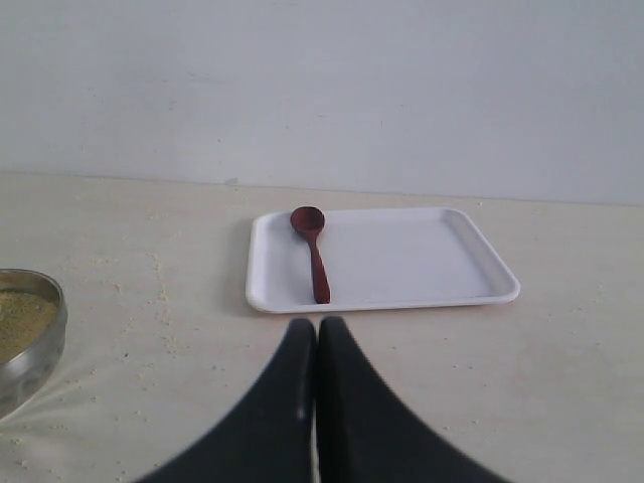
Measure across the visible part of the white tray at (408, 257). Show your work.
True size ≈ 26.3 cm
Edge pixels: (248, 264), (498, 255)
Size in the image = √((498 − 248)² + (264 − 255)²) = 250 px
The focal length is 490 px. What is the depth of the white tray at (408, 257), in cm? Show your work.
Distance from the camera = focal length × true size ÷ size in the image = 490 × 26.3 ÷ 250 = 51.5 cm
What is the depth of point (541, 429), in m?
0.349
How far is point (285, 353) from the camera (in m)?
0.096
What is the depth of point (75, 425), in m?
0.350
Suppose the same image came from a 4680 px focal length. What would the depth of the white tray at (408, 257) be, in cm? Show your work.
Distance from the camera = focal length × true size ÷ size in the image = 4680 × 26.3 ÷ 250 = 492.3 cm
